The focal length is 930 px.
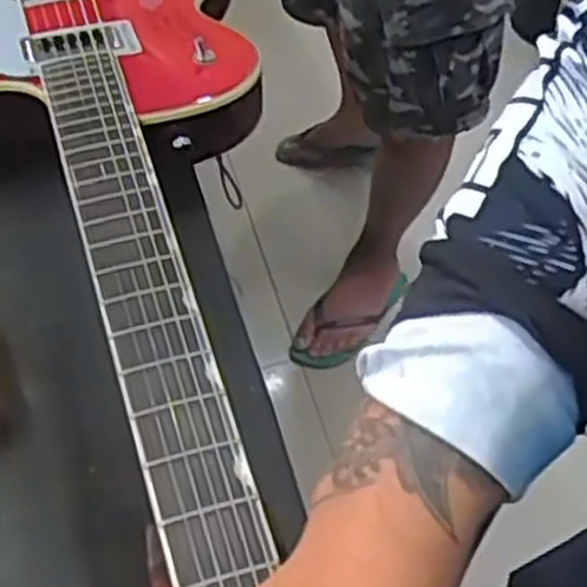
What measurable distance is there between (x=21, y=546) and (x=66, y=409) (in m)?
0.09

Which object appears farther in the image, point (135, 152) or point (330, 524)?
point (135, 152)

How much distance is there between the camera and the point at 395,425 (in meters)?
0.32

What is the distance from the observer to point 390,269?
161.1cm

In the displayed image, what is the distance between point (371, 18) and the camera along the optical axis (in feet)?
3.75

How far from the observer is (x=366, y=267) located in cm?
158.8

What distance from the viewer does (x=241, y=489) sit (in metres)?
0.41

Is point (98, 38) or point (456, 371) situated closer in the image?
point (456, 371)

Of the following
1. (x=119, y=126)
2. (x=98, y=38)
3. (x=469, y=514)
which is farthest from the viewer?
(x=98, y=38)

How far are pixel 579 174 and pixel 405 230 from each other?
4.143 ft

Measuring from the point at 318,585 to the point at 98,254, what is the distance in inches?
10.59

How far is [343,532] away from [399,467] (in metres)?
0.03

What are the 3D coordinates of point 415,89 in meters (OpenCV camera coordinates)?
(0.157, -0.264, 1.204)

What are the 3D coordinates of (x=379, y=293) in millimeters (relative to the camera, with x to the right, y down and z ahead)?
(148, 0, 1608)

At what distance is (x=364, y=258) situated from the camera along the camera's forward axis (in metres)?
1.58

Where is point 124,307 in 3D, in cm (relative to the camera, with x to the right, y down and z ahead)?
(-9.0, 0.8, 49.0)

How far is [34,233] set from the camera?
2.112 ft

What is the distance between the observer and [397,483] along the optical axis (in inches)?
12.18

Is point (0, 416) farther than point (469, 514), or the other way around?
point (0, 416)

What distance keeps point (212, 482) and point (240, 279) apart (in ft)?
3.81

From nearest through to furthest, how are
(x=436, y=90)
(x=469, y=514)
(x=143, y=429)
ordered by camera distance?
(x=469, y=514)
(x=143, y=429)
(x=436, y=90)

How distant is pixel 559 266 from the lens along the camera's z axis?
322 mm

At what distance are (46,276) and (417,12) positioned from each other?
0.68m
